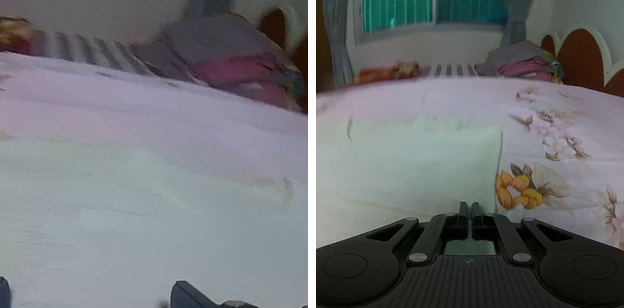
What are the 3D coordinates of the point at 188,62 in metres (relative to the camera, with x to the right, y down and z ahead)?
(0.150, -0.381, 1.464)

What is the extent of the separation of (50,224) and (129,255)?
48mm

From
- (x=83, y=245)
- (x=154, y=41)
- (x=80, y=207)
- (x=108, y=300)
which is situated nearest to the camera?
(x=108, y=300)

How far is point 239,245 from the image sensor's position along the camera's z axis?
24.0 cm

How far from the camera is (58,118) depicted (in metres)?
0.312

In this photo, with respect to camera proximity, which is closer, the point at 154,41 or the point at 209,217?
the point at 209,217

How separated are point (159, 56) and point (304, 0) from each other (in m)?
0.893

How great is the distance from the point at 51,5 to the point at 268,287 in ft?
5.805

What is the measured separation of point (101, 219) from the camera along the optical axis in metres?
0.216

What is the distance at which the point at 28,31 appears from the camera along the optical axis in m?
1.158

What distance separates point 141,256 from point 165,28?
1.673 meters

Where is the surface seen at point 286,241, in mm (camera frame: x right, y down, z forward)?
(106, 65, 265)

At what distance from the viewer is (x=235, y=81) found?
1383 mm

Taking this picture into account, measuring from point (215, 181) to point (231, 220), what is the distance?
0.163 ft

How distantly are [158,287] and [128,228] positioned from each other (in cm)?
4.7

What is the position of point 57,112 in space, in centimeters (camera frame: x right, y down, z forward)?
(-8.6, -3.9, 32.0)

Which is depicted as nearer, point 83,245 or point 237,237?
point 83,245

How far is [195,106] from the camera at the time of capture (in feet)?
1.476

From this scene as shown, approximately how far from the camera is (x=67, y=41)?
5.251 ft

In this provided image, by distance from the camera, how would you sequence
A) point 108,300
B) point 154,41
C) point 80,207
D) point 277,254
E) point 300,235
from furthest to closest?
1. point 154,41
2. point 300,235
3. point 277,254
4. point 80,207
5. point 108,300

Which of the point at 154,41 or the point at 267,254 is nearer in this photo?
the point at 267,254

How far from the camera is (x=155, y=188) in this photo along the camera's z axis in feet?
0.870

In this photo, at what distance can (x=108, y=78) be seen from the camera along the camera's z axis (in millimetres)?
438
